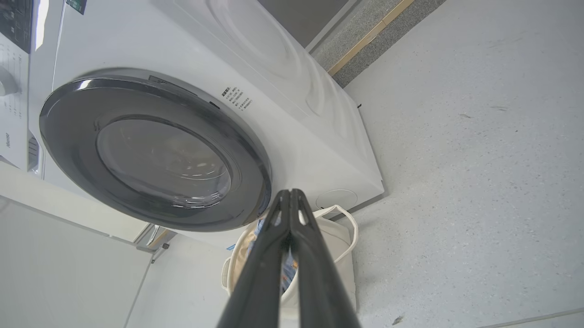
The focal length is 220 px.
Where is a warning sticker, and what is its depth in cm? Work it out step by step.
Pixel: (234, 94)
Edges: (226, 88), (247, 106)
Span in pixels = √((247 − 226)² + (106 − 88)²) = 28 px
True span ≈ 4.6 cm
Depth = focal length × true span / span in pixels = 220 × 4.6 / 28 = 36.1 cm
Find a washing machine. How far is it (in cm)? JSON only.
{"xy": [191, 117], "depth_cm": 38.2}
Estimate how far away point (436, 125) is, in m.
0.589
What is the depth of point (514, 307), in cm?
31.8
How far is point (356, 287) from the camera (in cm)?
53.2
